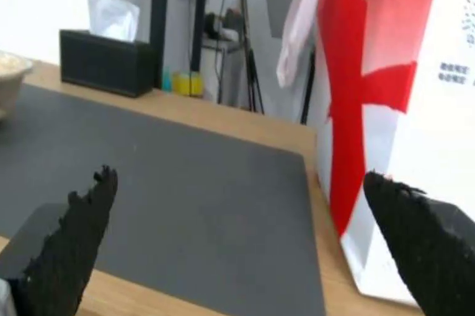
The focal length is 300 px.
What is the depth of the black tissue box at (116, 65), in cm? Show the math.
Real size ≈ 23.6 cm
Edges: (60, 53), (153, 73)
Apparent size = sqrt((153 - 60)^2 + (73 - 53)^2) = 95 px
Distance = focal length * real size / apparent size = 300 * 23.6 / 95 = 74.5 cm
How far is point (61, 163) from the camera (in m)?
0.414
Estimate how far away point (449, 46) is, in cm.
22.1
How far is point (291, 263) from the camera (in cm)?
32.2
